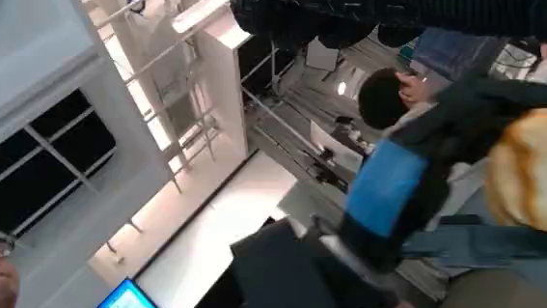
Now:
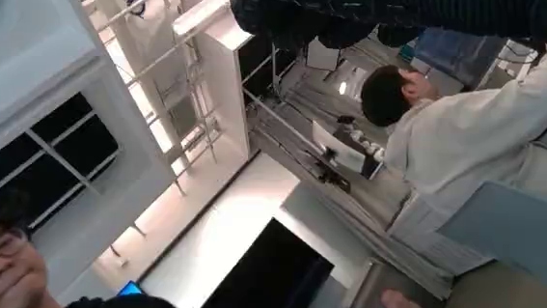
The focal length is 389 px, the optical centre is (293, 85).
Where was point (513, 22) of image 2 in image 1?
on the gripper
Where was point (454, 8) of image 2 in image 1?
on the gripper
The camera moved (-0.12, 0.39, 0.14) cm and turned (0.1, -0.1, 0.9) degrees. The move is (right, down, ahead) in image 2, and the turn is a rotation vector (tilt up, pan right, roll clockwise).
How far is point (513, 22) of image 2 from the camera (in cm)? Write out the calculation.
In image 1: it moves with the camera, so can't triangulate
Depth ≈ 6.1 cm
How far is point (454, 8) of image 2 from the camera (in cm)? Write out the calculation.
In image 1: it moves with the camera, so can't triangulate
Depth ≈ 6.3 cm
